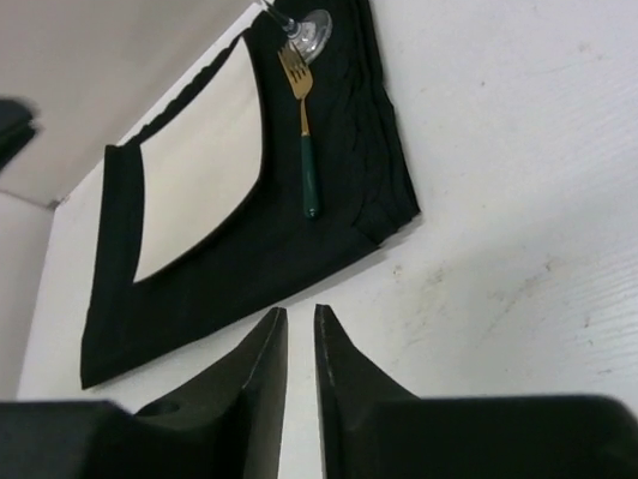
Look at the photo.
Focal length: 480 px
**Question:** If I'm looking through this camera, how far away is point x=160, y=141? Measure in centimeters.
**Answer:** Approximately 59.6 cm

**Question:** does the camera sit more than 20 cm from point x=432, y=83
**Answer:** Yes

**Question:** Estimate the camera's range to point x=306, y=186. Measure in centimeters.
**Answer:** Approximately 37.7 cm

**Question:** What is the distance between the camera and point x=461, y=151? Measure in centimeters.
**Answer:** Approximately 30.9 cm

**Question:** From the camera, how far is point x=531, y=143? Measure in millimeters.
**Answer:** Approximately 277 mm

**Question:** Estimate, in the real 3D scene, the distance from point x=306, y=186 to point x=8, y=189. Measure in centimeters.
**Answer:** Approximately 79.9 cm

